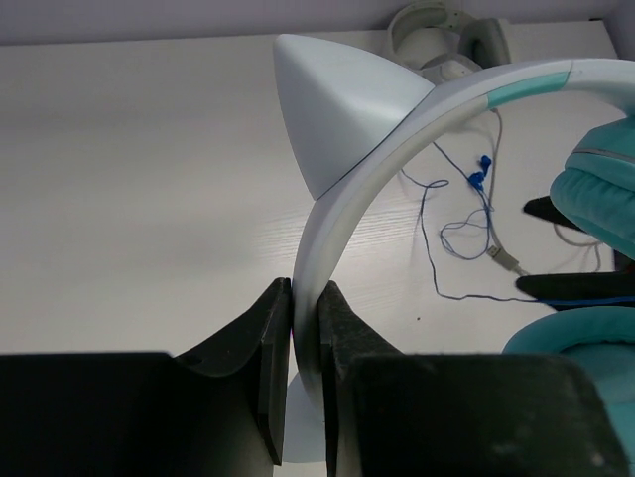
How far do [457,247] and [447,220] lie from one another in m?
0.044

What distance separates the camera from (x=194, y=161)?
53.2 cm

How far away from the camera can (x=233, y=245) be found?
1.688 ft

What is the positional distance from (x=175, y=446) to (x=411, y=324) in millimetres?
519

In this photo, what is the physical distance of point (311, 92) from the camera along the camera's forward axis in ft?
0.366

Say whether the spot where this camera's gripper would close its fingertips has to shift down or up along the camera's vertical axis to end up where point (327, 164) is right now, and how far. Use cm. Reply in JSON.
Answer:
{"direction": "up", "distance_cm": 4.0}

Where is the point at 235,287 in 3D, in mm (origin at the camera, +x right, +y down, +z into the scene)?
(-109, 56, 502)

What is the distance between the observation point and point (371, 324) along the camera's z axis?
52.4 cm

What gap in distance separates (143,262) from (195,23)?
357 millimetres

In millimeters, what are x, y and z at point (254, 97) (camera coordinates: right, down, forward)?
(-97, -216, 572)

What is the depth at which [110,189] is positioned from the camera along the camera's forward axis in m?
0.502

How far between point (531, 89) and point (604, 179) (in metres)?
0.045

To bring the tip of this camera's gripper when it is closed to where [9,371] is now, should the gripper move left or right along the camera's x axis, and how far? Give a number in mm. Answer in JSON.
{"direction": "left", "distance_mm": 21}

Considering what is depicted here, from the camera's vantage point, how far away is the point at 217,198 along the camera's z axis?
0.526 m

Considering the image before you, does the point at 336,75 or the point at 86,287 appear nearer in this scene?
the point at 336,75

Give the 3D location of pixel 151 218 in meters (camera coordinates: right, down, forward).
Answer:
(-0.220, -0.034, 0.503)

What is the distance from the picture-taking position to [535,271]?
0.590 metres

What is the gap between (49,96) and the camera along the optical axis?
0.515m

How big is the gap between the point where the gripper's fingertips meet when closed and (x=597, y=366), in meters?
0.129

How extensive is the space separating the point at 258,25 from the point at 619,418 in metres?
0.634

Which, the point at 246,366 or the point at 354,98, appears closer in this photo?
the point at 246,366

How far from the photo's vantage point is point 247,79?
0.577 m

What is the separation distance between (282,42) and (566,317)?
174 mm

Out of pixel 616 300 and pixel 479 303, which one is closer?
pixel 616 300

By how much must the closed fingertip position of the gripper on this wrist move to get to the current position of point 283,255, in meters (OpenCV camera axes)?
(-0.044, 0.000, 0.374)

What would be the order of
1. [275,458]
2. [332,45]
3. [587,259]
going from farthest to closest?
[587,259]
[332,45]
[275,458]

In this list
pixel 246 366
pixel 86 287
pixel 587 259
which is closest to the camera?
pixel 246 366
